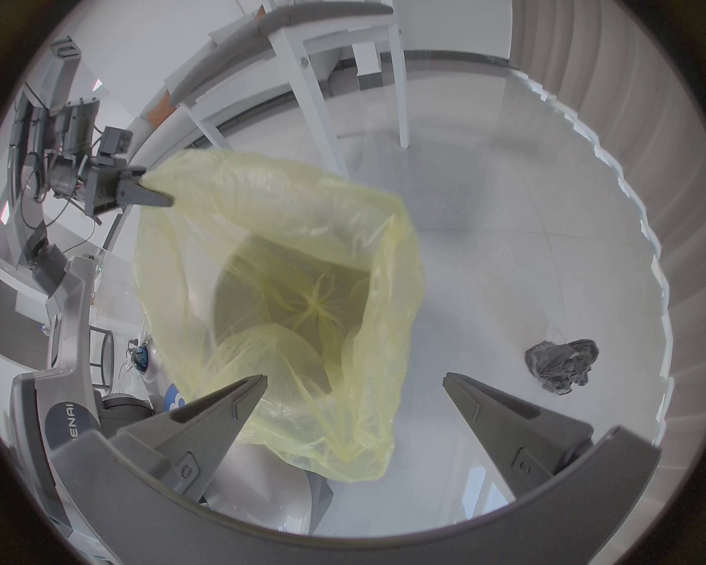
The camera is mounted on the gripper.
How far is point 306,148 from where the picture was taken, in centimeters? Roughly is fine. Around 68 centimeters.
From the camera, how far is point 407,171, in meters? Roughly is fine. Around 0.50 meters.
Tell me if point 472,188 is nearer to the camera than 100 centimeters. Yes.
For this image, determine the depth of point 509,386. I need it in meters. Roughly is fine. Around 0.28 meters.
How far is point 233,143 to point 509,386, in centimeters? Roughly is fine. Around 172 centimeters.
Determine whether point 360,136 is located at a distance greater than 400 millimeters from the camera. Yes.
